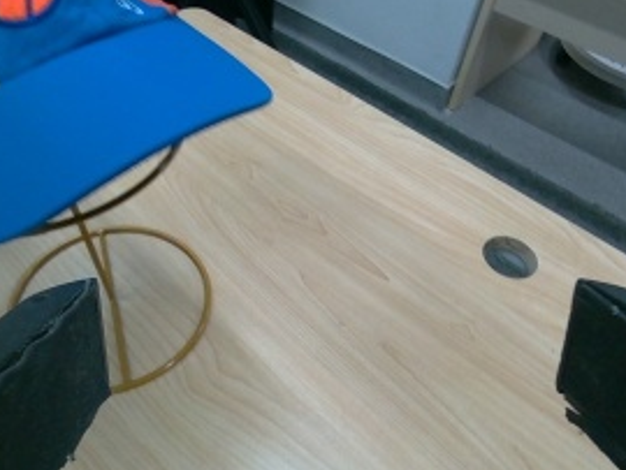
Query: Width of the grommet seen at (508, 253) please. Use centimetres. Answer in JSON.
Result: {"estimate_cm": 4.7}
